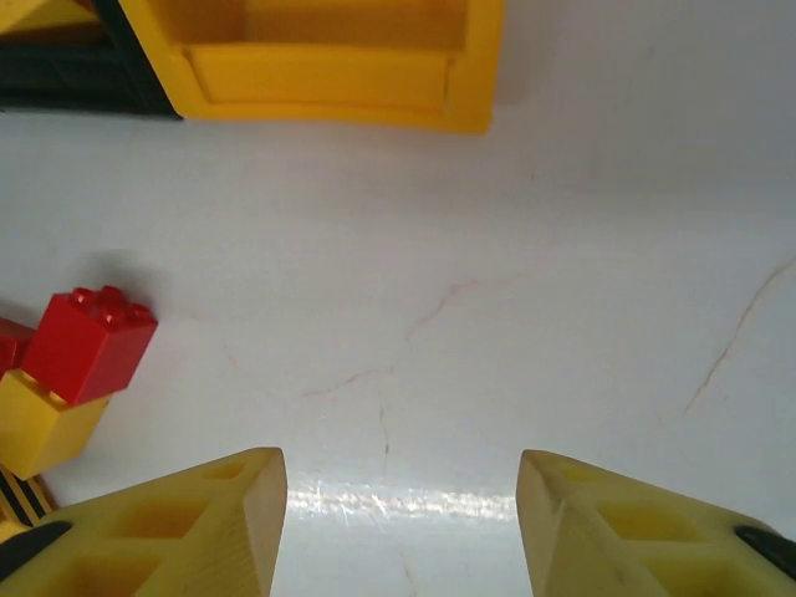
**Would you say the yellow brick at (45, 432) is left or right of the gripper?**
left

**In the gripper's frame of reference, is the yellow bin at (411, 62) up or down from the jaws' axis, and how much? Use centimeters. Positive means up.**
7

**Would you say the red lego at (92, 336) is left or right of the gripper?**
left

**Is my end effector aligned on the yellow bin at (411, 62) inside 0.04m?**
no

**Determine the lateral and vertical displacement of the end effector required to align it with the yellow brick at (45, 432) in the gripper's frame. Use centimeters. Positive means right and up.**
[-15, -7]

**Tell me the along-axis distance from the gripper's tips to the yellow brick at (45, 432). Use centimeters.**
9

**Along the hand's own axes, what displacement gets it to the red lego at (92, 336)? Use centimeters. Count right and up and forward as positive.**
[-13, -3, 10]

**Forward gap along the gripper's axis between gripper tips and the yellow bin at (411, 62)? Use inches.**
4

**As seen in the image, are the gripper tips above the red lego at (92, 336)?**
no

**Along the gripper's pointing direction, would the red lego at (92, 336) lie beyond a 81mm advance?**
yes

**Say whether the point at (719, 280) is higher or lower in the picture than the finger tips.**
higher

